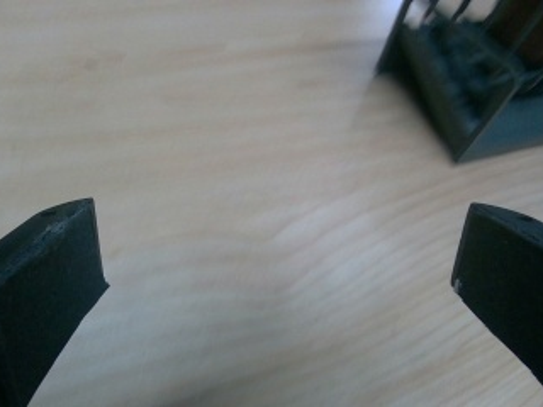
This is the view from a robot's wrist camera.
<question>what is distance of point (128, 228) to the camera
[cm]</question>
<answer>Roughly 16.3 centimetres.</answer>
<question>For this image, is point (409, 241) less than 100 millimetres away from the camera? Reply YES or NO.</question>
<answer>NO</answer>
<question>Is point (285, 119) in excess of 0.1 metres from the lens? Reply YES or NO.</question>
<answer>YES</answer>
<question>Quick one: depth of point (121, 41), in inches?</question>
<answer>Looks like 9.8 inches.</answer>
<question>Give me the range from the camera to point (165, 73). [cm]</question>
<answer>Around 23.6 centimetres.</answer>
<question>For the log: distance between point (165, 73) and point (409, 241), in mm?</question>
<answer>About 179 millimetres.</answer>
